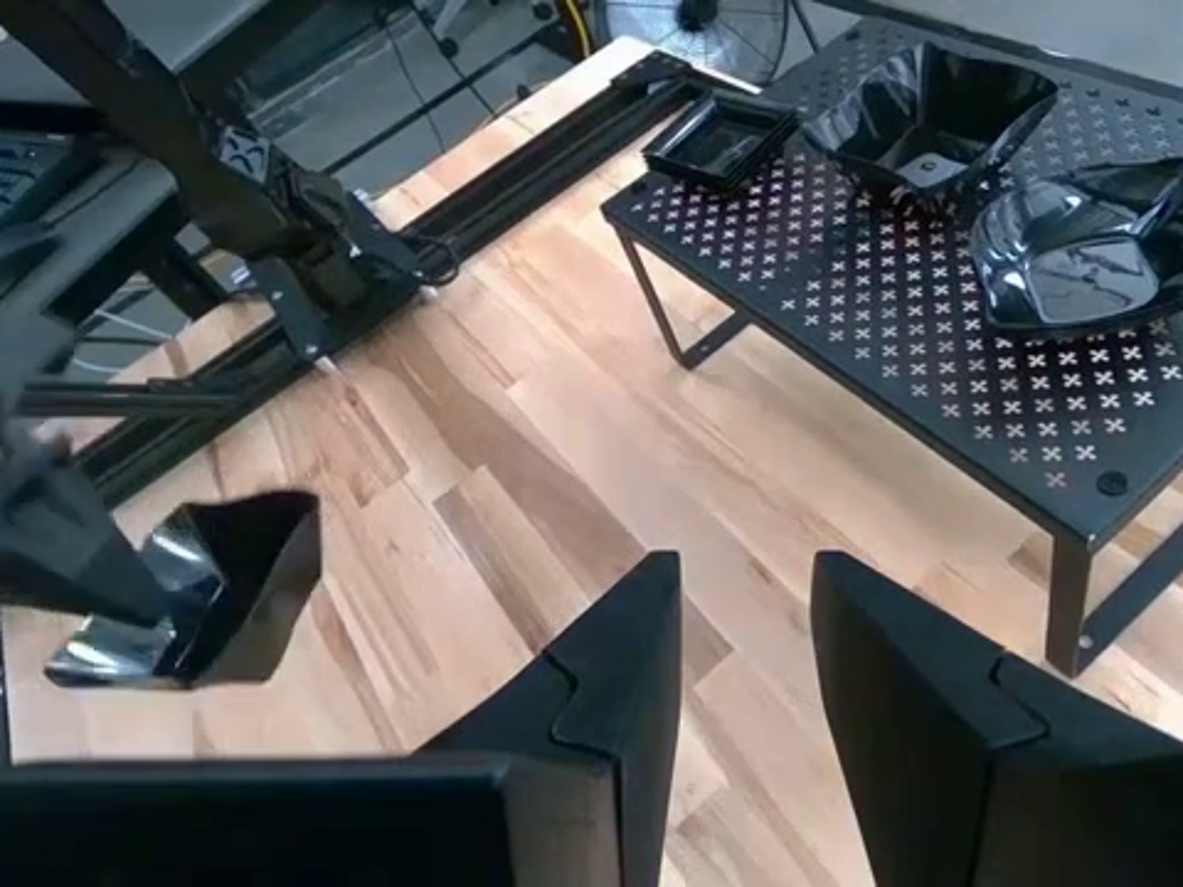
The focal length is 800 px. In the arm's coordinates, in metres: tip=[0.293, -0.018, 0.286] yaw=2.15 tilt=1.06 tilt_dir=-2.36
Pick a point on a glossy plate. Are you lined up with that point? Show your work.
Glossy plate: at (942, 112)
Where the gripper would land if it went straight down: below the image
Error right in the image ≈ 0.075 m
Error up in the image ≈ 0.327 m
Image right, in the arm's axes = (cos(yaw), sin(yaw)) = (cos(2.15), sin(2.15)) = (-0.547, 0.837)
Image up, in the arm's axes = (-sin(yaw), cos(yaw)) = (-0.837, -0.547)
Move = error right * image right + error up * image up = 0.075 * (-0.547, 0.837) + 0.327 * (-0.837, -0.547) = (-0.315, -0.116) m
Target = tip + move = (0.293, -0.018) + (-0.315, -0.116) = (-0.022, -0.134) m
Distance to move = sqrt((-0.315)^2 + (-0.116)^2) = 0.336 m
Lined up (within 0.02 m)? 0.336 >= 0.02, so no
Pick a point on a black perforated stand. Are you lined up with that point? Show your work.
Black perforated stand: at (1073, 420)
Where the gripper would land if it went straight down: below the image
Error right in the image ≈ 0.083 m
Error up in the image ≈ 0.137 m
Image right, in the arm's axes = (cos(yaw), sin(yaw)) = (cos(2.15), sin(2.15)) = (-0.547, 0.837)
Image up, in the arm's axes = (-sin(yaw), cos(yaw)) = (-0.837, -0.547)
Move = error right * image right + error up * image up = 0.083 * (-0.547, 0.837) + 0.137 * (-0.837, -0.547) = (-0.160, -0.005) m
Target = tip + move = (0.293, -0.018) + (-0.160, -0.005) = (0.133, -0.023) m
Distance to move = sqrt((-0.160)^2 + (-0.005)^2) = 0.160 m
Lined up (within 0.02 m)? 0.160 >= 0.02, so no
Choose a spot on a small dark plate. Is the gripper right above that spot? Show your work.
Small dark plate: at (1105, 237)
Where the gripper would land if it went straight down: below the image
Error right in the image ≈ 0.109 m
Error up in the image ≈ 0.190 m
Image right, in the arm's axes = (cos(yaw), sin(yaw)) = (cos(2.15), sin(2.15)) = (-0.547, 0.837)
Image up, in the arm's axes = (-sin(yaw), cos(yaw)) = (-0.837, -0.547)
Move = error right * image right + error up * image up = 0.109 * (-0.547, 0.837) + 0.190 * (-0.837, -0.547) = (-0.219, -0.013) m
Target = tip + move = (0.293, -0.018) + (-0.219, -0.013) = (0.074, -0.031) m
Distance to move = sqrt((-0.219)^2 + (-0.013)^2) = 0.219 m
Lined up (within 0.02 m)? 0.219 >= 0.02, so no
